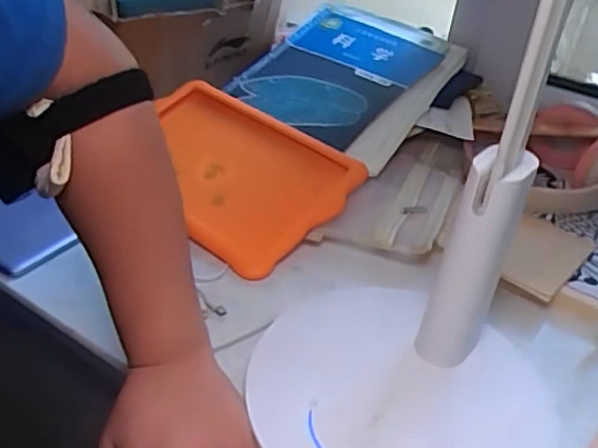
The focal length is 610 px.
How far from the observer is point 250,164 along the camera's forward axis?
0.64 m

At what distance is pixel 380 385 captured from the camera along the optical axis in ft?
1.44

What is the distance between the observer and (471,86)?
2.466 ft

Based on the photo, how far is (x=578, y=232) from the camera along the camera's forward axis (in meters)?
0.63

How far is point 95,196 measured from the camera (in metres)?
0.38

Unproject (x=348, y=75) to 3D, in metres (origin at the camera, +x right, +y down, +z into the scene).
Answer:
(0.058, -0.175, 0.725)

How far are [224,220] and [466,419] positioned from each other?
0.28 m

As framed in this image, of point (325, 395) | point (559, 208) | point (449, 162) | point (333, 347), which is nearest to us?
point (325, 395)

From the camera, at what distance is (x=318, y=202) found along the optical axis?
23.14 inches

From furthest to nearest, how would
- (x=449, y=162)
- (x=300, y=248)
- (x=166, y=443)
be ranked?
1. (x=449, y=162)
2. (x=300, y=248)
3. (x=166, y=443)

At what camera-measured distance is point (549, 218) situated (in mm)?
647

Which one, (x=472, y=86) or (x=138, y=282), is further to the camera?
(x=472, y=86)

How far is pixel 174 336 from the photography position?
0.40 metres

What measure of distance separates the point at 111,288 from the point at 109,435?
0.299 ft

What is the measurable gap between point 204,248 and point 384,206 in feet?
0.59

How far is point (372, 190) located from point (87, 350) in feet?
1.01

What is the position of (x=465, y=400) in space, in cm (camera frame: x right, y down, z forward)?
(11.8, 12.5, 43.3)

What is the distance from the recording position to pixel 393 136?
0.66 m

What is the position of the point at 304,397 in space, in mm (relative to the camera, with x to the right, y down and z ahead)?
(4, 120, 424)

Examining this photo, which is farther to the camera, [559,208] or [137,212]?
[559,208]

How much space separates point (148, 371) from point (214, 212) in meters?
0.23

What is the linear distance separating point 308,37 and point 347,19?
62mm
